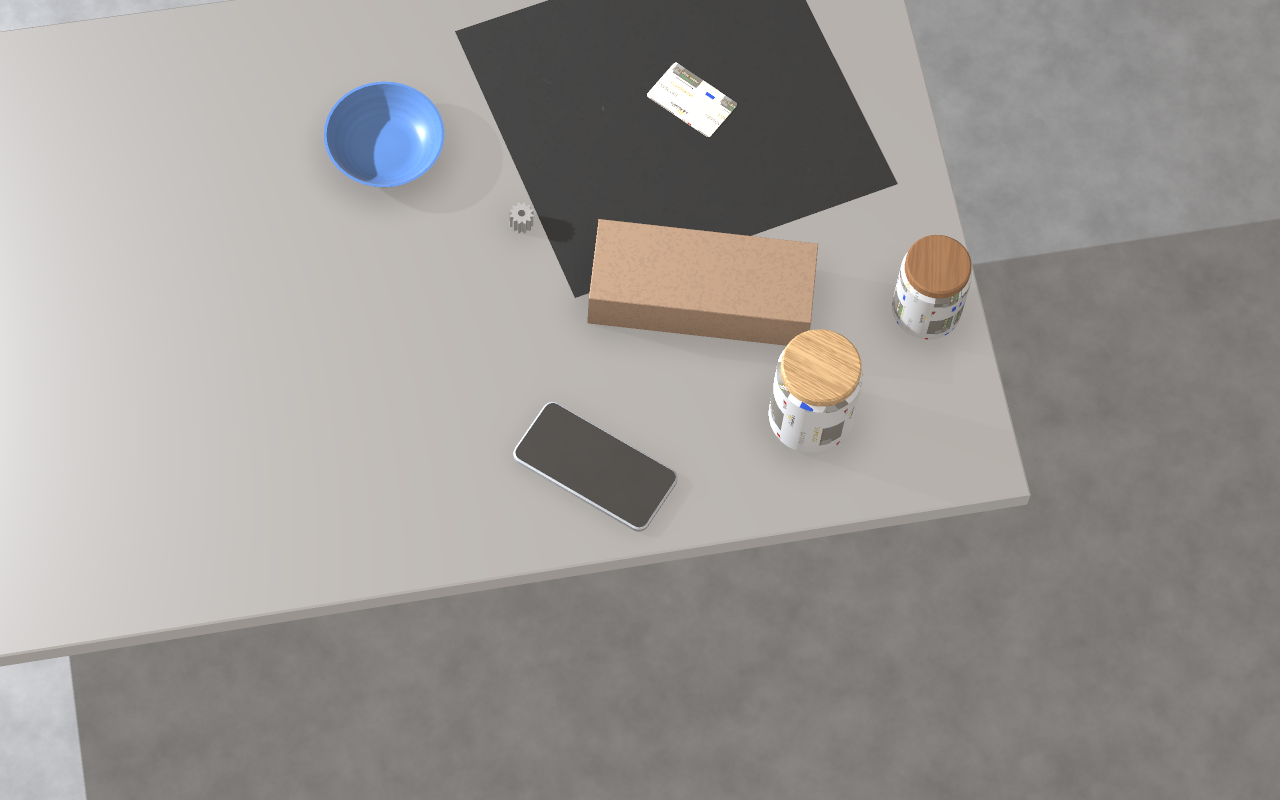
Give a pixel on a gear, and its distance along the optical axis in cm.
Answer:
[521,217], 347.7 cm

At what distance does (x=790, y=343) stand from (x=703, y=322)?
0.468ft

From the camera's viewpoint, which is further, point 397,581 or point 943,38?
point 943,38

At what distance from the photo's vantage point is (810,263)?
3.43 m

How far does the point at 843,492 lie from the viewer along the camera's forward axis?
133.28 inches

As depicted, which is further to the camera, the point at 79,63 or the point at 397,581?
the point at 79,63

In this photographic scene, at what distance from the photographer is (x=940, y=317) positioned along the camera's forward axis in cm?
340.9

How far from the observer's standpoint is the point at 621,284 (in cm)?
340.7

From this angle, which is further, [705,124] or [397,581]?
[705,124]

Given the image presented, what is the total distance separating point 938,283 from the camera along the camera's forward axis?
3.37m

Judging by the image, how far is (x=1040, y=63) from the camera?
14.143 feet

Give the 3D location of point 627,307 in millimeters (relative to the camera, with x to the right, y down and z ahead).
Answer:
(-13, -96, 3408)

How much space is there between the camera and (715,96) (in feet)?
11.72

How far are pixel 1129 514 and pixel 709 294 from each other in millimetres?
871

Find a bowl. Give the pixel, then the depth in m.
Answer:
(384,134), 3.533 m

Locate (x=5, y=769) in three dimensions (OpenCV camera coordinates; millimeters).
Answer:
(-747, 435, 3852)

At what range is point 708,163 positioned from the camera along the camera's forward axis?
11.612ft

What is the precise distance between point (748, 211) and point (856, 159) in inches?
5.34

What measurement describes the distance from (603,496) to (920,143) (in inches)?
21.56
